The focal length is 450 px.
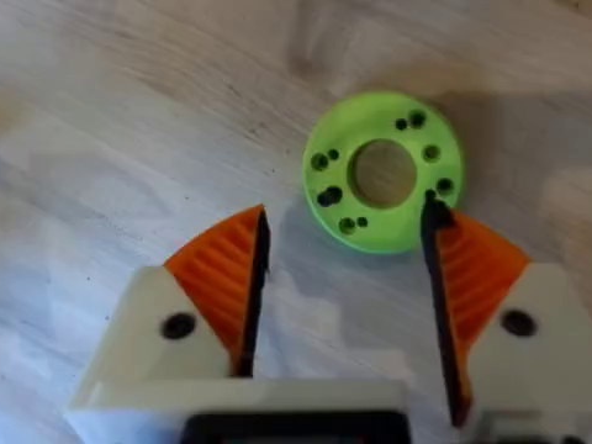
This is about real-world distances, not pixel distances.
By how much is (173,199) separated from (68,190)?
0.075 m

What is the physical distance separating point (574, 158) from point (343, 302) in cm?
16.1

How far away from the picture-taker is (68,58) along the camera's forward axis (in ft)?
1.014

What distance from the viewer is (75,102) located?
311mm

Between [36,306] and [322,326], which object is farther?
[36,306]

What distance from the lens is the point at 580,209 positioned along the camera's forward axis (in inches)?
9.70

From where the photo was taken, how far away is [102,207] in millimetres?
313

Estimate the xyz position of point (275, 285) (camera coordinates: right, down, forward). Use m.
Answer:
(-0.013, 0.041, 0.294)

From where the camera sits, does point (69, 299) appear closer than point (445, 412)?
No

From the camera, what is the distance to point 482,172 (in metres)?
0.257

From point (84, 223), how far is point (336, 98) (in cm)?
18.8

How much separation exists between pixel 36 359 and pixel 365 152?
273 mm

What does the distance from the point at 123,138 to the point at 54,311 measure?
0.131m

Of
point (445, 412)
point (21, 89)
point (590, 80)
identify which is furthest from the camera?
point (21, 89)

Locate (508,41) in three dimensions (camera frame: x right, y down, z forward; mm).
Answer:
(121, -103, 246)

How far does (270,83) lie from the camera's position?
0.280m

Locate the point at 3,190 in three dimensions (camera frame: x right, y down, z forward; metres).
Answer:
(-0.200, -0.022, 0.329)

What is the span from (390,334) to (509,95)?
0.526 feet

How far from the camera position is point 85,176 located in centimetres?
31.4

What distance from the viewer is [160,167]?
0.302 m

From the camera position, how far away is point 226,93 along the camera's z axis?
0.287m

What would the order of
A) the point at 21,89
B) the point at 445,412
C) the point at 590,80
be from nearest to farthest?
the point at 590,80 → the point at 445,412 → the point at 21,89

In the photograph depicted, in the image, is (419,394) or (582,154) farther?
(419,394)
